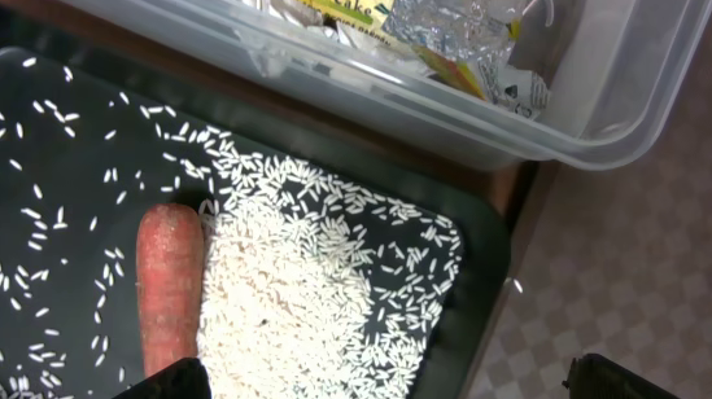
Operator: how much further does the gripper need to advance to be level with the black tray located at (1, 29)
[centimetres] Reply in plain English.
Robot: The remaining forward travel before the fingers are even with the black tray located at (1, 29) is 14.7 cm.
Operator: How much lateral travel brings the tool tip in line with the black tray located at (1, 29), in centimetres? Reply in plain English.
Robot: With respect to the gripper tips, the lateral displacement of the black tray located at (1, 29) is 18.0 cm left.
